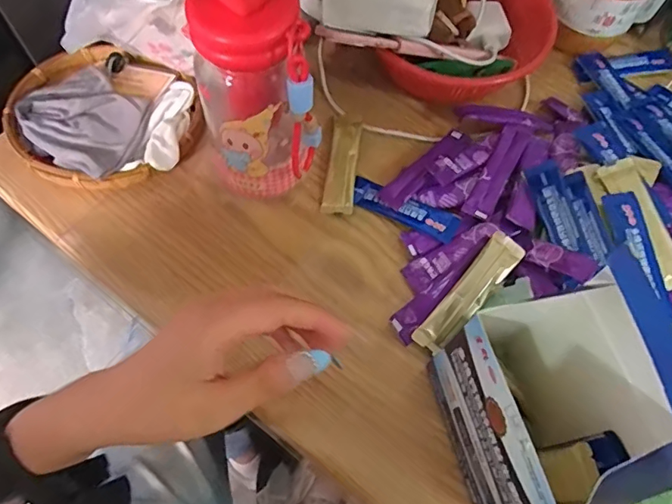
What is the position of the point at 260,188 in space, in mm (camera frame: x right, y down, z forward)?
(-60, -51, 397)

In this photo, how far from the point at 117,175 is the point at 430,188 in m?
0.256

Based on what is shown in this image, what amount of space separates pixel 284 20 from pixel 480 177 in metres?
0.207

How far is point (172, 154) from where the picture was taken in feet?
1.342

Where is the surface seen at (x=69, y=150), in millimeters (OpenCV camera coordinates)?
(-215, -81, 401)

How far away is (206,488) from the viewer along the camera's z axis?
0.516m

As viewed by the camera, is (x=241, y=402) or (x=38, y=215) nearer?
(x=241, y=402)

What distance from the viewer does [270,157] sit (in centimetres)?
36.6

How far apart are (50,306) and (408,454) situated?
40.56 inches

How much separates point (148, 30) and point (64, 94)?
100 mm

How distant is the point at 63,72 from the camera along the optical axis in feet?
1.515

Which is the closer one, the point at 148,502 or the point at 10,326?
the point at 148,502

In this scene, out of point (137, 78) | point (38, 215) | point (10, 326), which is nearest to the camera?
point (38, 215)

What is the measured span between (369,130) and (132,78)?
0.223 metres

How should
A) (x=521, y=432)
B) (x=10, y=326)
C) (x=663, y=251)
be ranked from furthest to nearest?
1. (x=10, y=326)
2. (x=663, y=251)
3. (x=521, y=432)

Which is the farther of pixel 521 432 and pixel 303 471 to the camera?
pixel 303 471

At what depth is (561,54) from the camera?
1.692ft

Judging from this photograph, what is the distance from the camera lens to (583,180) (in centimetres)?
38.8

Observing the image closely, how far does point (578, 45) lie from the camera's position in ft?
1.629

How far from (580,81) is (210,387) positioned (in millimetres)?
455

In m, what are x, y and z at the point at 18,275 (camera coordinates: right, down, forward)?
(-0.720, 0.054, 1.129)

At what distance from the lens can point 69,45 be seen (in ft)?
1.361

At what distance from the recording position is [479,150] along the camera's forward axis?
42.8cm
